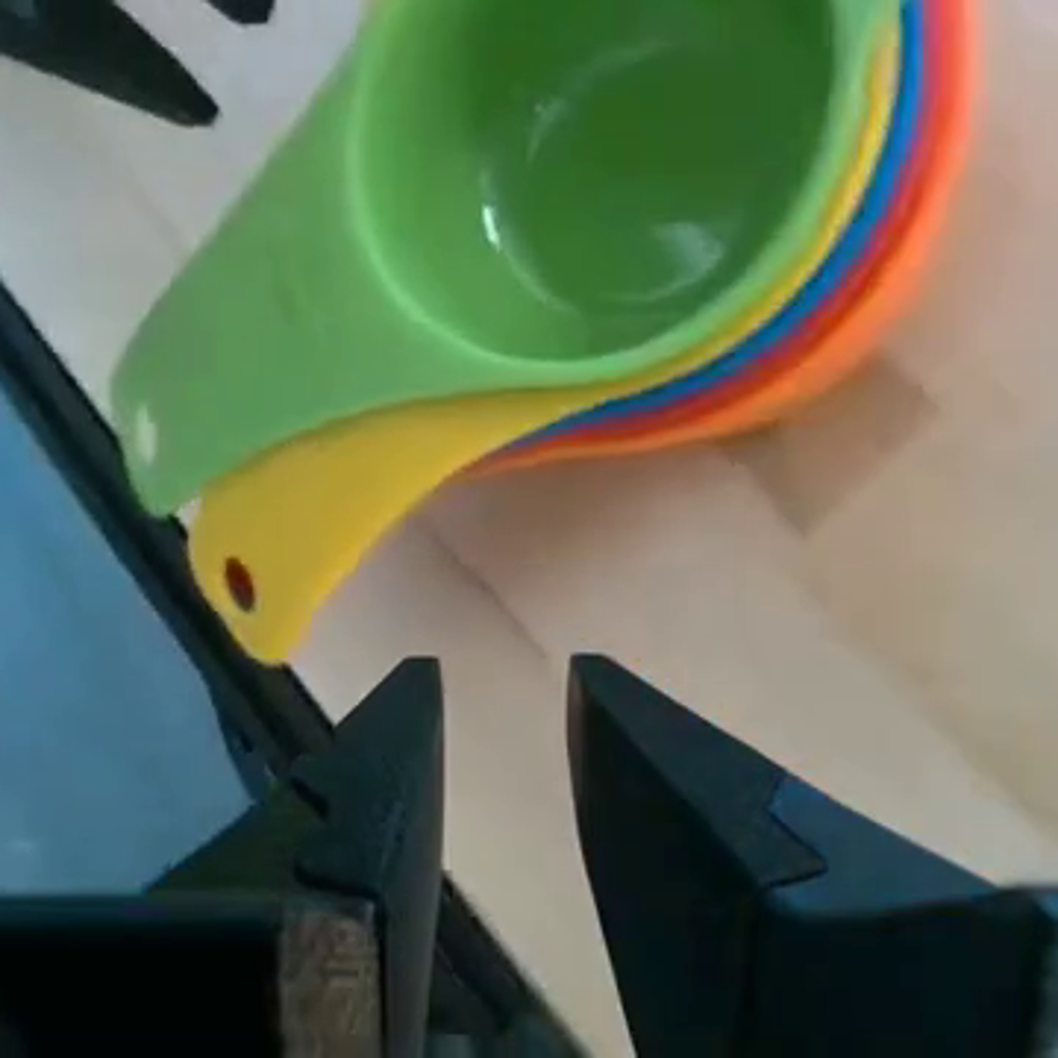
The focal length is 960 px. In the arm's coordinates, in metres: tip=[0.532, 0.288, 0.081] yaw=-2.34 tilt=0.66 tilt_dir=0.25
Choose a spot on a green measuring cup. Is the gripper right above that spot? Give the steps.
Green measuring cup: pixel (539, 192)
Going straight down, the gripper lands at: (718, 622)
Offset right in the picture ~ -0.016 m
Offset up in the picture ~ 0.068 m
Picture right, in the arm's axes = (cos(yaw), sin(yaw)) = (cos(-2.34), sin(-2.34)) = (-0.696, -0.718)
Picture up, in the arm's axes = (-sin(yaw), cos(yaw)) = (0.718, -0.696)
Move = offset right * picture right + offset up * picture up = -0.016 * (-0.696, -0.718) + 0.068 * (0.718, -0.696) = (0.060, -0.036) m
Target = tip + move = (0.532, 0.288) + (0.060, -0.036) = (0.592, 0.252) m
Length of the move = sqrt(0.060**2 + (-0.036)**2) = 0.070 m
Lined up (within 0.02 m)? 0.070 >= 0.02, so no
